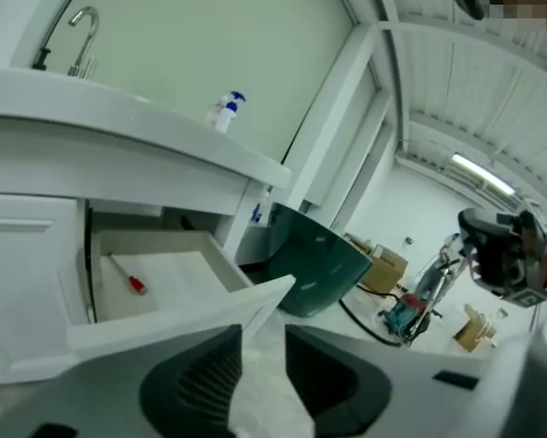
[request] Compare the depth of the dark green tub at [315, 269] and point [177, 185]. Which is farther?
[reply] dark green tub at [315, 269]
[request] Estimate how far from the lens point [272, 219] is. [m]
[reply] 0.95
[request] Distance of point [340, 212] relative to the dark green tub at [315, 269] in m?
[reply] 2.09
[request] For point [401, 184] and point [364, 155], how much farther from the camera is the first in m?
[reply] 1.27
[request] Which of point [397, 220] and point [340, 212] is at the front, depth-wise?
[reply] point [340, 212]
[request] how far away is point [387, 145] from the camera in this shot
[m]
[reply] 2.43
